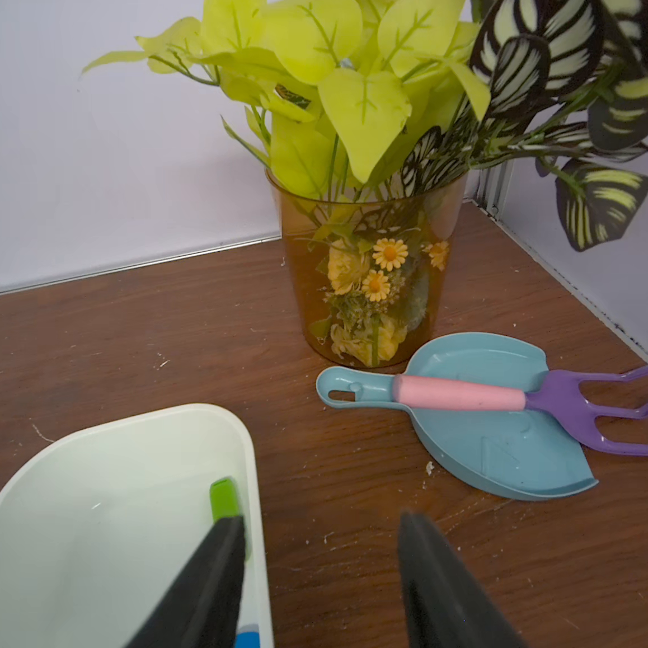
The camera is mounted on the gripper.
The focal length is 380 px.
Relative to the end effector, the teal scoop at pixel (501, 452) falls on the right.
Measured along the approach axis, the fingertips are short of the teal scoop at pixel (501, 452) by 6.4 in.
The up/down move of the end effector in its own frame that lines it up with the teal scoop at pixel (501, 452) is 5.0 in down.
